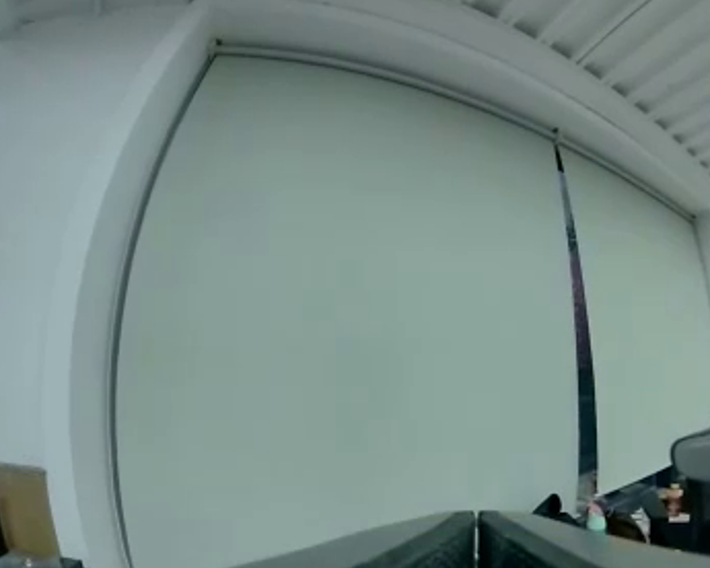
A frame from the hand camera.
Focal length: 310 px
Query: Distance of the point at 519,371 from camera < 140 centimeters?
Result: yes
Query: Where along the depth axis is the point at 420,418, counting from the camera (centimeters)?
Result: roughly 93.6 centimeters
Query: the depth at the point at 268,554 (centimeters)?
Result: roughly 72.4 centimeters
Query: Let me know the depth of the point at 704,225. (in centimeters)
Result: roughly 161.7 centimeters
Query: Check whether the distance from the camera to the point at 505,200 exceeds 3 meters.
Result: no
